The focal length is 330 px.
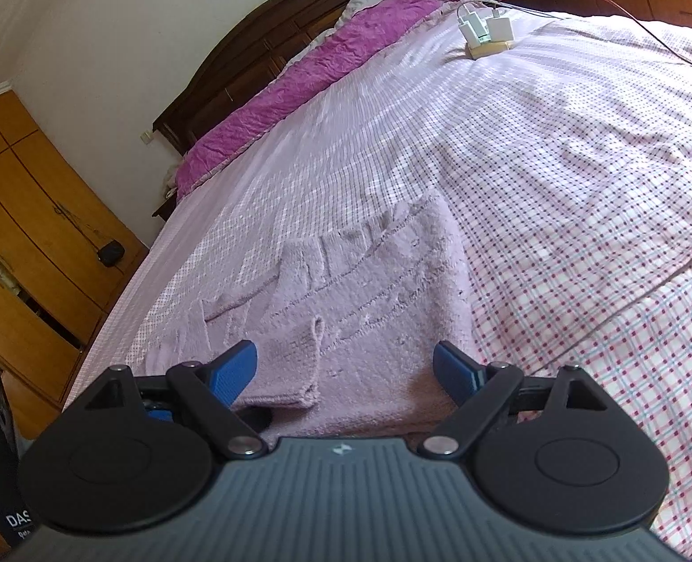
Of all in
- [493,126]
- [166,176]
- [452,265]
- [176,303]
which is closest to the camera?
[452,265]

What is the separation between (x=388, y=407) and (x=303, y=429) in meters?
0.057

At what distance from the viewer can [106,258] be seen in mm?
2083

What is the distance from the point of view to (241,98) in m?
1.767

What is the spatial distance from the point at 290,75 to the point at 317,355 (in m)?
1.580

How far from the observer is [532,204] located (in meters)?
0.200

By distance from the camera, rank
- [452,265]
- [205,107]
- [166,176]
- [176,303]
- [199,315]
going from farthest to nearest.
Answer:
[166,176] → [205,107] → [176,303] → [199,315] → [452,265]

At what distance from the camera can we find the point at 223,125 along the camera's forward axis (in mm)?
1419

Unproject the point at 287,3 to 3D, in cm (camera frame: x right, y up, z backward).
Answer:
(-34.9, 166.4, -146.1)

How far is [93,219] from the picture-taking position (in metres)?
2.097

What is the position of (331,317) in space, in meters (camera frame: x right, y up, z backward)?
(-0.011, -0.027, -0.242)

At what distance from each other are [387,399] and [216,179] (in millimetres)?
1409

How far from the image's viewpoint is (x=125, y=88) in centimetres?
169.1

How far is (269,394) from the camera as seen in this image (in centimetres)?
18.5

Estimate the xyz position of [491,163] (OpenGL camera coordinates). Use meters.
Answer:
(0.126, 0.100, -0.254)

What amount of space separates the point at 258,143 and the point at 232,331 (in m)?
1.143

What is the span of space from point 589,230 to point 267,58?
2.087m

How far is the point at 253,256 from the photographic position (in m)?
0.433

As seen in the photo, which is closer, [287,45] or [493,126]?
[493,126]

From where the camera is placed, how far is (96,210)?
7.014 ft

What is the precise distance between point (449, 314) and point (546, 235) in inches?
3.18

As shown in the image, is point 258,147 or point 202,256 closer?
point 202,256

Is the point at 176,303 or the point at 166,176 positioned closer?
the point at 176,303
